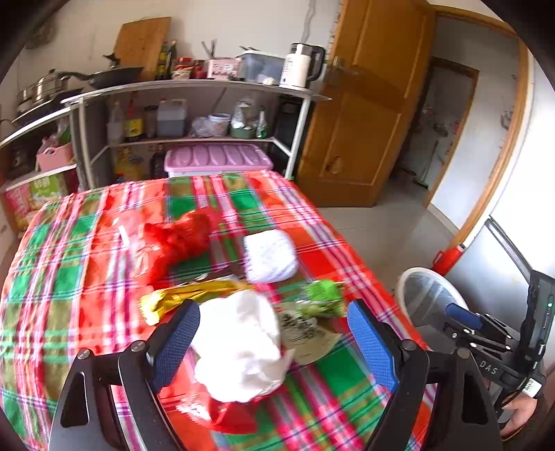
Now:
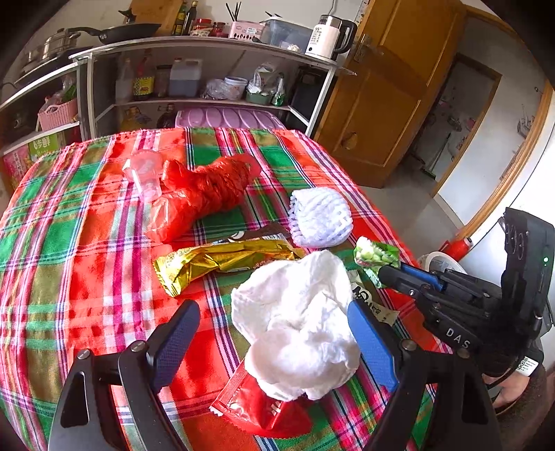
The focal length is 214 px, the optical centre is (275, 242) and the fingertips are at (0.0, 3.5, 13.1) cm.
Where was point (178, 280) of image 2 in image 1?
[156, 313]
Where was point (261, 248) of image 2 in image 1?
[212, 288]
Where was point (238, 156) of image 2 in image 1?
[202, 209]
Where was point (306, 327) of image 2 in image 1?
[235, 347]
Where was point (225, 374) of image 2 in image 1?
[187, 381]
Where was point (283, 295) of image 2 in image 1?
[218, 324]
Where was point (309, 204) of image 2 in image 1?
[256, 247]
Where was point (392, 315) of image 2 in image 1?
[335, 337]
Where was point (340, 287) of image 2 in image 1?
[264, 317]
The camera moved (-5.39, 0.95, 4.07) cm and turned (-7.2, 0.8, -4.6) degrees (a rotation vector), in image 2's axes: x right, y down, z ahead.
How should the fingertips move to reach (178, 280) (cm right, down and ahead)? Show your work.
Same point in image 1: (156, 313)
Lens distortion: too large to triangulate
Depth by eye ~ 14.4 cm
Right of the camera ~ -7.2 cm
Down from the camera ~ 2.8 cm
Offset = (right, down, depth) - fingertips = (-7.2, 2.8, 14.4) - (0.0, 3.5, 13.1) = (-7.2, -0.7, 1.3) cm
Would the fingertips close on that exact spot? no
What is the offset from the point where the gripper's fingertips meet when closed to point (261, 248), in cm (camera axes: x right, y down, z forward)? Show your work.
Same point in image 1: (212, 288)
Lens distortion: small
Corrected for the turn = (212, 288) rotated by (7.2, -0.8, 4.6) degrees = (207, 255)
Disparity in x = 207 - 261 = -54 px
Pixels from centre = 207 - 275 = -68 px
Depth = (focal length * move right - pixels from centre * move ahead) / disparity = (214 * (-5.39) - (-68) * 4.07) / (-54) = (-1153.46 - (-276.76)) / (-54) = -876.7 / (-54) = 16.2 cm
Right of the camera = (x - centre x) * depth / focal length = (261 - 275) * 16.2 / 214 = -1.1 cm
Down from the camera = (y - centre y) * depth / focal length = (248 - 242) * 16.2 / 214 = 0.5 cm
Offset = (right, down, depth) - fingertips = (-1.1, 0.5, 16.2) - (0.0, 3.5, 13.1) = (-1.1, -3.0, 3.1) cm
Would the fingertips close on that exact spot? no
